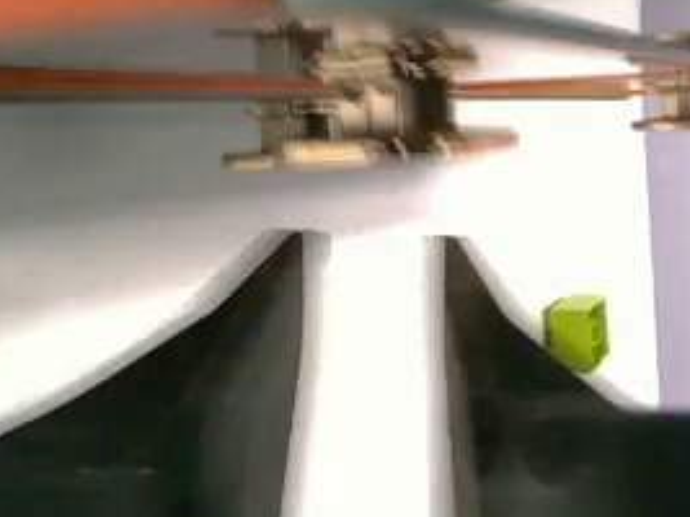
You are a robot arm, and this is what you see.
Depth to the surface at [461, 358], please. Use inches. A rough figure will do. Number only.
4
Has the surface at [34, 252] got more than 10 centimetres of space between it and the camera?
Yes
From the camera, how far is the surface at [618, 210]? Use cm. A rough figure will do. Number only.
61
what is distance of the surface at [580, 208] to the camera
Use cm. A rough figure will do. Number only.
56
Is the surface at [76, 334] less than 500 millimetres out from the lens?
Yes
